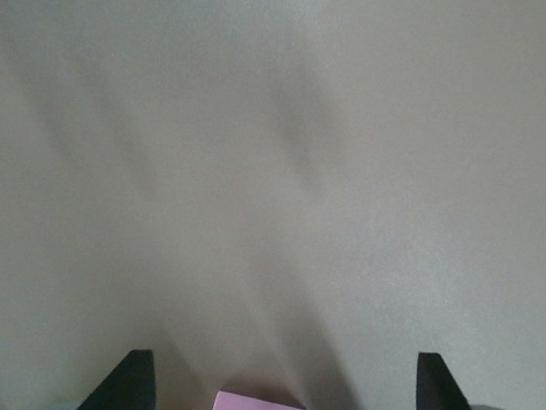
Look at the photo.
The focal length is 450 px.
Determine whether the spot at pixel (x=468, y=228) is located at a distance greater than 13 cm from the camera.
yes

Estimate, in the real 3D scene, the distance from the spot at pixel (x=402, y=74) to the spot at pixel (x=461, y=301).
roughly 14.6 cm

I want to know how far the spot at pixel (x=10, y=265) is from the camera.
Depth: 28.8 cm.

Depth of the spot at pixel (x=236, y=320) from the viewer?
Roughly 28.7 cm from the viewpoint.

What depth would a depth sensor at the camera report for the spot at pixel (x=525, y=320)?
Close to 27.5 cm.

Please give distance of the spot at pixel (x=311, y=98) from the spot at pixel (x=10, y=265).
Roughly 21.0 cm.

